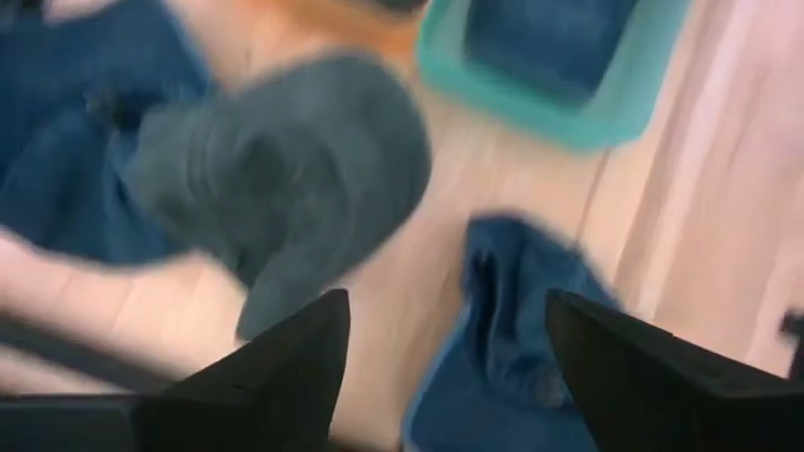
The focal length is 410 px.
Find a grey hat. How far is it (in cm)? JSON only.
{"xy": [283, 176], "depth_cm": 27.2}
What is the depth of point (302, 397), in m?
0.073
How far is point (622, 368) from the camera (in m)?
0.074
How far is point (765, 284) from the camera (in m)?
0.380
